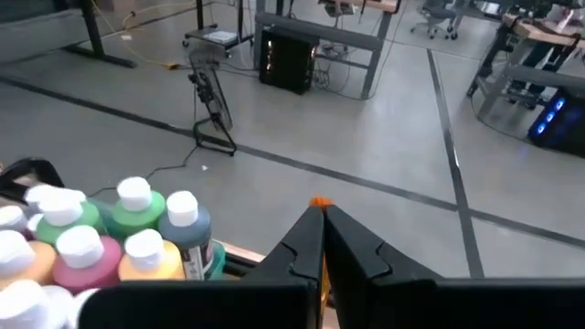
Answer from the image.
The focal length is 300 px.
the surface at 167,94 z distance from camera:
2.411 m.
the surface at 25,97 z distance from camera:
2.115 m.
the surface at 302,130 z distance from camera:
2.290 m.
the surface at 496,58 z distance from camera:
3.122 m.
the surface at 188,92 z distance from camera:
2.486 m.
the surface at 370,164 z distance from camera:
2.069 m.
